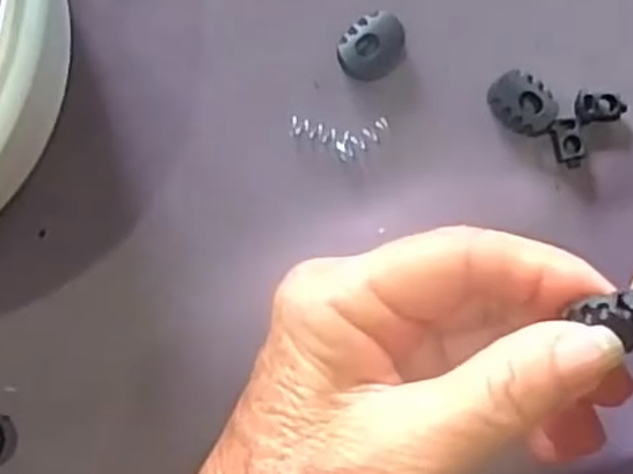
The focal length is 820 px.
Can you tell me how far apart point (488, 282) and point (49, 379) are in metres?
0.137

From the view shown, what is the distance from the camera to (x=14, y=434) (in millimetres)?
254

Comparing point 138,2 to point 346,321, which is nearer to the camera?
point 346,321

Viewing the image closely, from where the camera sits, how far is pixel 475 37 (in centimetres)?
25.9

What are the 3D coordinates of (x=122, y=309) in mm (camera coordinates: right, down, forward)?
(-58, 21, 256)

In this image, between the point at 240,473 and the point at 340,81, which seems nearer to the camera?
the point at 240,473

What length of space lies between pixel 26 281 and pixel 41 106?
2.08 inches

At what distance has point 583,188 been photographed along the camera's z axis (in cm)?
25.6

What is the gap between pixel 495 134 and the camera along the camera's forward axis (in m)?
0.258

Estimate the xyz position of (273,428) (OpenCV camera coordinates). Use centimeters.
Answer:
(-1.0, 4.5, 20.0)

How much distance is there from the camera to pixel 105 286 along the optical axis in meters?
0.256

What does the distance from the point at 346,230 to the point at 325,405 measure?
72 mm

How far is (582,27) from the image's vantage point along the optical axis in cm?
26.1

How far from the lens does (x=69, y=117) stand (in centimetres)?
25.1

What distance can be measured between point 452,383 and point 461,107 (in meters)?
0.101

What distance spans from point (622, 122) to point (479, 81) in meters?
0.049

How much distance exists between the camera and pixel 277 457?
197 millimetres

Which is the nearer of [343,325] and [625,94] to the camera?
[343,325]

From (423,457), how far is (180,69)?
0.141m

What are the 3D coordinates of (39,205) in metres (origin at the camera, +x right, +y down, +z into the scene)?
(-0.083, -0.010, 0.253)

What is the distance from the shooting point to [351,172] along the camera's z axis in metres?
0.257
